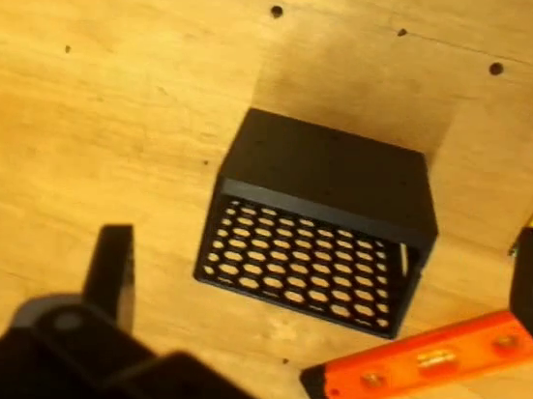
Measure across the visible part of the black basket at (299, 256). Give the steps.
Real size ≈ 13.1 cm
Opposite edges: (214, 191), (428, 252)
Size in the image = √((428 - 214)² + (252 - 191)²) = 223 px
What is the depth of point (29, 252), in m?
0.650
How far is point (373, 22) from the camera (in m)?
0.506
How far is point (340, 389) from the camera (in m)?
0.607
